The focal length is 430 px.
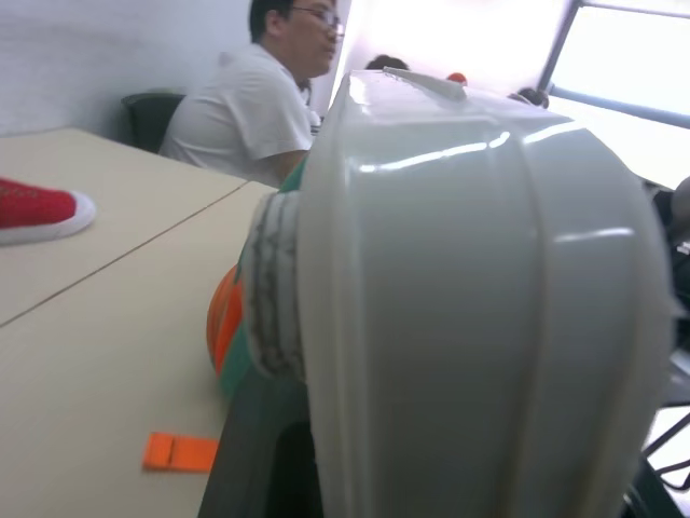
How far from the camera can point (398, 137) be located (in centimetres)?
6.1

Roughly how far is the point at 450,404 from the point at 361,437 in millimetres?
11

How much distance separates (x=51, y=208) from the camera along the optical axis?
447mm

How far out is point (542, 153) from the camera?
0.057 meters

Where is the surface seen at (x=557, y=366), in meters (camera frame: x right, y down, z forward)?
(0.026, 0.013, 0.051)

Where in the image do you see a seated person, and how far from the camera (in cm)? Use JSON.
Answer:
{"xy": [252, 101], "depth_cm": 95.4}

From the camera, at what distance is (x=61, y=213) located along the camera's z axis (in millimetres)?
455

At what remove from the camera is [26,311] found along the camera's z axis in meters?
0.337

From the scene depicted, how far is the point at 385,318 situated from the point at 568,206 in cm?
2.7

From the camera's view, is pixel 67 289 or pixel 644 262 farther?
pixel 67 289

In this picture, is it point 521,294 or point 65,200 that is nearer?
point 521,294

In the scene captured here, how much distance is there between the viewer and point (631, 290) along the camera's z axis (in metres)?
0.051

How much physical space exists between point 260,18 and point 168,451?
102.6cm

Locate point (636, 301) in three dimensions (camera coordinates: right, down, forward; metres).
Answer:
(0.035, 0.005, 0.051)

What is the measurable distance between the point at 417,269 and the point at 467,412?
0.019 metres

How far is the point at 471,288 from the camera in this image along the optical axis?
5.1cm

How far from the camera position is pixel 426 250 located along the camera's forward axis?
51mm

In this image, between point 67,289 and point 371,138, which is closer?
point 371,138
